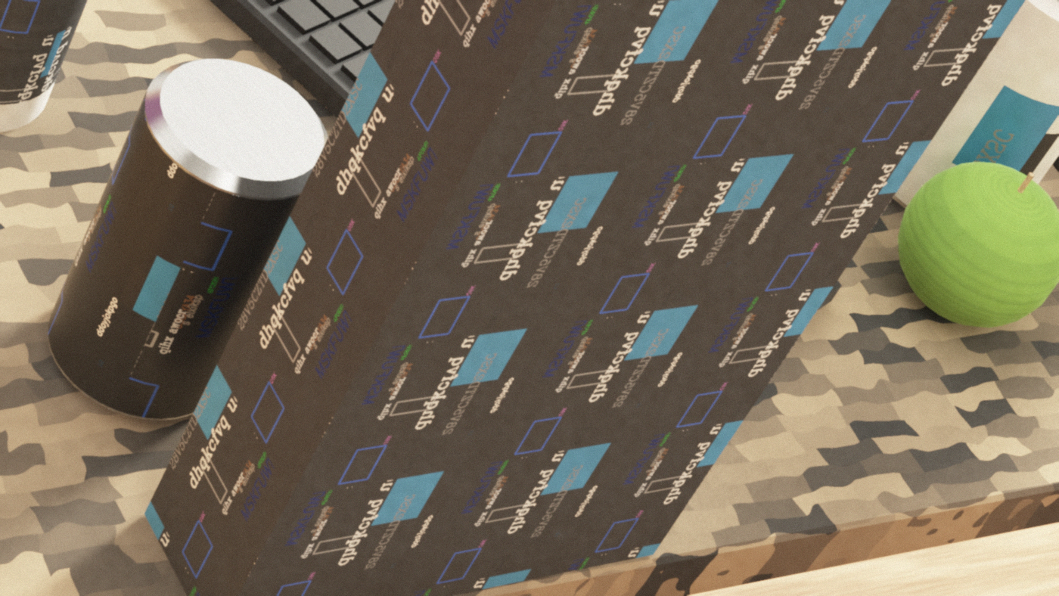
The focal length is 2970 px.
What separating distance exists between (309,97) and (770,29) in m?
0.380

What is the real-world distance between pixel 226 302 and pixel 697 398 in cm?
16.6

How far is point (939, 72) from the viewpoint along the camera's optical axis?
3.088 ft

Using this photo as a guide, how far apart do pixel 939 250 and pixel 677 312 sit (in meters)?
0.300

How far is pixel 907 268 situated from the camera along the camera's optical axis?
1269mm

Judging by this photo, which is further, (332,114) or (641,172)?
(332,114)

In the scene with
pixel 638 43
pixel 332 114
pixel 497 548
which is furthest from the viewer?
pixel 332 114

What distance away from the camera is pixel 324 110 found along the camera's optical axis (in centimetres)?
121.6

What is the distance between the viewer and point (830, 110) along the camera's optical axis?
3.037ft

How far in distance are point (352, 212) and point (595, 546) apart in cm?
22.8

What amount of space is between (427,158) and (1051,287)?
1.547 ft

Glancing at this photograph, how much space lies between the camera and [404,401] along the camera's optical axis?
936mm

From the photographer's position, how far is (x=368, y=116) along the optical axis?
0.889 meters

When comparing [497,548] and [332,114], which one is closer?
[497,548]

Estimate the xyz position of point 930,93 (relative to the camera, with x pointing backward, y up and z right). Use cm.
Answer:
(-94.8, 6.5, 12.8)

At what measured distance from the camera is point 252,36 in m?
1.226

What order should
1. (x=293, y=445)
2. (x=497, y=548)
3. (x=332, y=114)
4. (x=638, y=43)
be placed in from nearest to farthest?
1. (x=638, y=43)
2. (x=293, y=445)
3. (x=497, y=548)
4. (x=332, y=114)

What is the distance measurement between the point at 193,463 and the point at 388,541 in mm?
71

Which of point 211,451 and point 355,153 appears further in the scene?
point 211,451

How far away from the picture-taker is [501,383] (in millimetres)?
957

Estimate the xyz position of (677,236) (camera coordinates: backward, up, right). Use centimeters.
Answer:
(-94.0, 2.0, 4.7)

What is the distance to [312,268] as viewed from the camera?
0.922 metres

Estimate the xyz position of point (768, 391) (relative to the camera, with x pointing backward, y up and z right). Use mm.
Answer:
(-1205, -38, 97)
